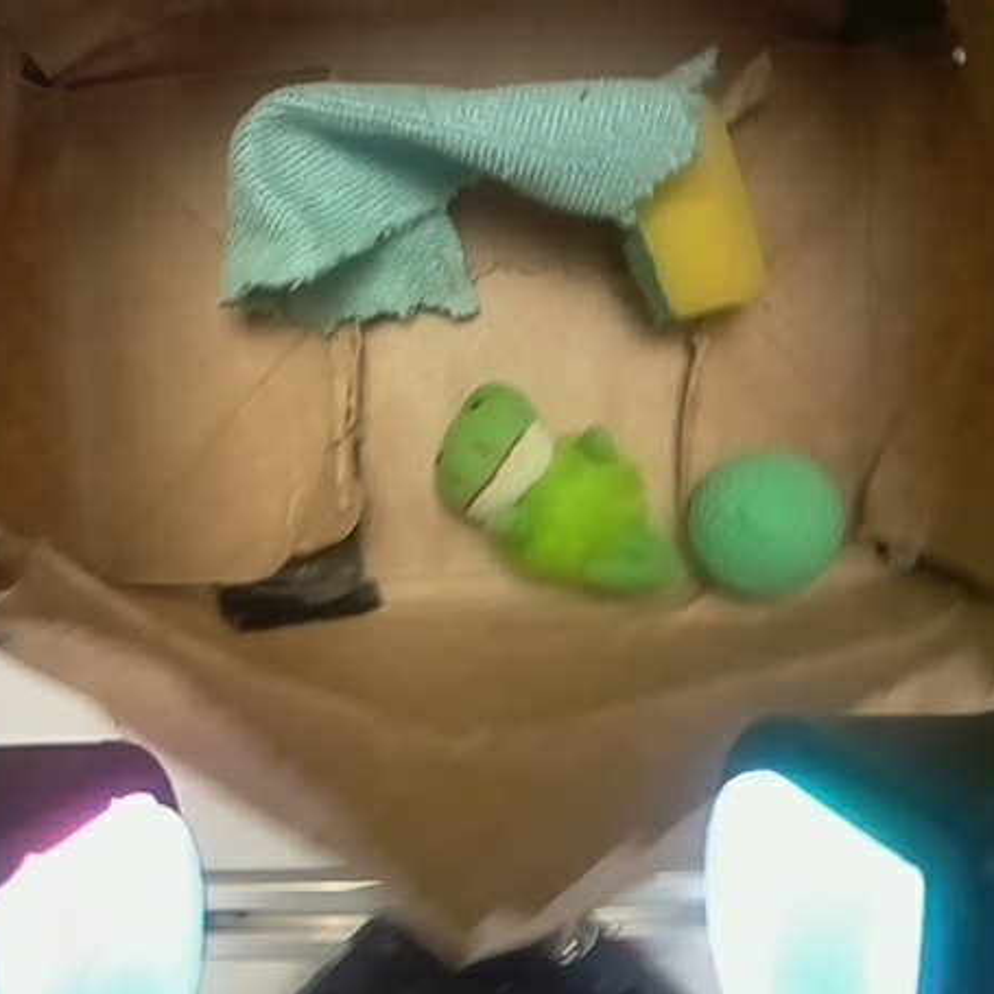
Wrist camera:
Suppose the green ball gets nudged to the right in the picture; would it end up more centred?
=> no
For the green ball to have a larger x coordinate than the lime-green plush toy, which way must the x-axis increase across the image: right or left?
=> right
